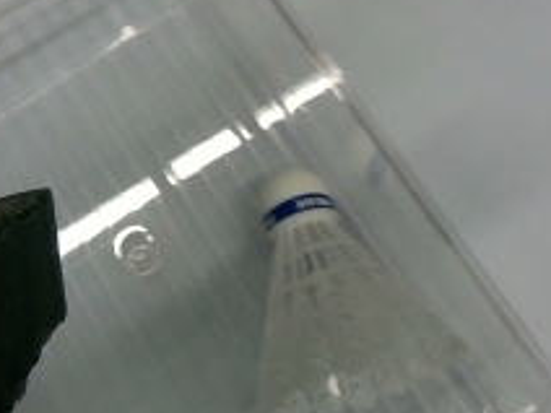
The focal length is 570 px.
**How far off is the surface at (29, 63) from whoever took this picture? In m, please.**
It's roughly 0.232 m from the lens.

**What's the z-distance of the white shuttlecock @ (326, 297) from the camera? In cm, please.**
Approximately 20.6 cm.

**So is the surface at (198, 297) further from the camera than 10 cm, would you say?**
yes

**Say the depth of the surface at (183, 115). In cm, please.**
Its depth is about 22.4 cm.

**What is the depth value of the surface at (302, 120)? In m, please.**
That's 0.222 m.

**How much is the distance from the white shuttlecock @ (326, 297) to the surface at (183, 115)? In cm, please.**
Approximately 9.0 cm.

